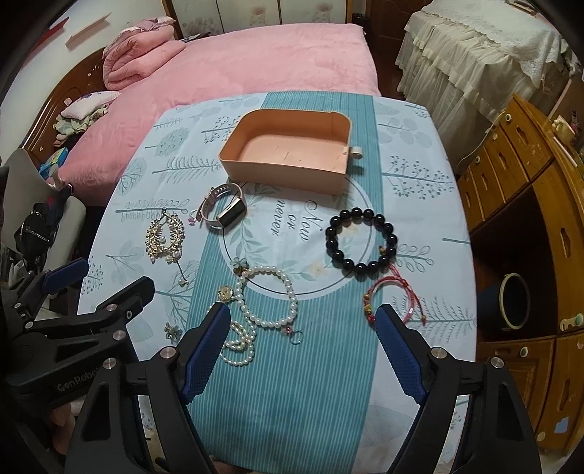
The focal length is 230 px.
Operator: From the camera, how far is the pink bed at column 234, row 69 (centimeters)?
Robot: 73.4cm.
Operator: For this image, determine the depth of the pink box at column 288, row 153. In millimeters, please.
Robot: 330mm.
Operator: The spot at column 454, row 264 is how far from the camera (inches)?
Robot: 10.0in.
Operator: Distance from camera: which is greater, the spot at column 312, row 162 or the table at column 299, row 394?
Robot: The spot at column 312, row 162.
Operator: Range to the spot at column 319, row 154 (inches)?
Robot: 12.8in.
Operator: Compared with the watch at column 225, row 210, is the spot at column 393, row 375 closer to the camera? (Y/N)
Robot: Y.
